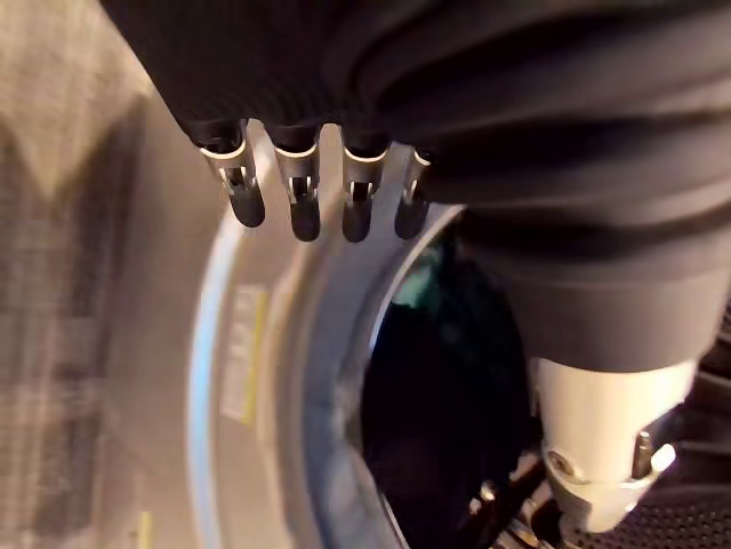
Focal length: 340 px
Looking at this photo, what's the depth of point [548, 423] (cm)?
approximately 14.7cm
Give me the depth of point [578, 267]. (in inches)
approximately 3.0in
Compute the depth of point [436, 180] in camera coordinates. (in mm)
approximately 80mm
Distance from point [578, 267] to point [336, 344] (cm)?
approximately 15.8cm
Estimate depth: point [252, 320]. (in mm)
approximately 229mm
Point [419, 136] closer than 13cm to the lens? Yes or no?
yes
